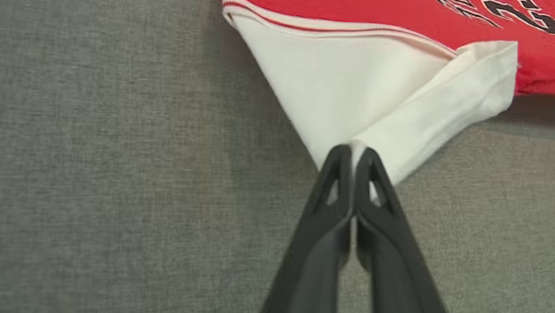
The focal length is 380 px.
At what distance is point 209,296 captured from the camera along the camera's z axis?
0.146 m

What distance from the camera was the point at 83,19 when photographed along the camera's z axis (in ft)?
0.549

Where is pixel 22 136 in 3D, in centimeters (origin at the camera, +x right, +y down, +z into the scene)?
(-8.8, -0.7, 14.4)

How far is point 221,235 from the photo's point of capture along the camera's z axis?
0.154 meters

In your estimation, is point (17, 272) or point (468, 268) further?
point (468, 268)

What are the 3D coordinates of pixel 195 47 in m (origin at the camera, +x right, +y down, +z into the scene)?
(-0.037, -0.051, 0.179)

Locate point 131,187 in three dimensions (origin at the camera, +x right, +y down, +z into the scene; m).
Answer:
(-0.053, 0.011, 0.149)

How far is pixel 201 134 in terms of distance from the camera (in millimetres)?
164

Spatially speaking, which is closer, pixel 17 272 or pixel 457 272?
pixel 17 272

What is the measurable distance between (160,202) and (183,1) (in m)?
0.100

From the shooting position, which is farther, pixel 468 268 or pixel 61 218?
pixel 468 268

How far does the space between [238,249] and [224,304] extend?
2.1cm

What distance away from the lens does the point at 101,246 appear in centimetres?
14.0

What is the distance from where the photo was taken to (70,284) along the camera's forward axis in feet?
0.440

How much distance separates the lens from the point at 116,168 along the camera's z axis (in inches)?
5.90

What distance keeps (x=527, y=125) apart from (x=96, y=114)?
259 millimetres

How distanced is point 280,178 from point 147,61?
76 mm

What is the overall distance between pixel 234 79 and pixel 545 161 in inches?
8.53

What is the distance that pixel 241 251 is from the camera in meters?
0.154

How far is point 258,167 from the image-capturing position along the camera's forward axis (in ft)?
0.549
